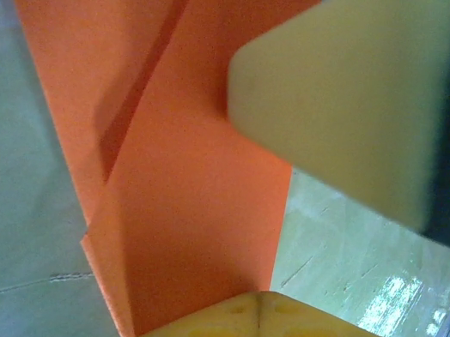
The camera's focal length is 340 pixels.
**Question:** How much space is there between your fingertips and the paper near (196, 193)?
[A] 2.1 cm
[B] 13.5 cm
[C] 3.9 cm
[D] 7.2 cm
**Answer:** C

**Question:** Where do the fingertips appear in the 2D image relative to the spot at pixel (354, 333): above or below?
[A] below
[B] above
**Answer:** B

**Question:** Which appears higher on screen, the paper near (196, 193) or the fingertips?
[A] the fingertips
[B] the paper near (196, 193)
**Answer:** B

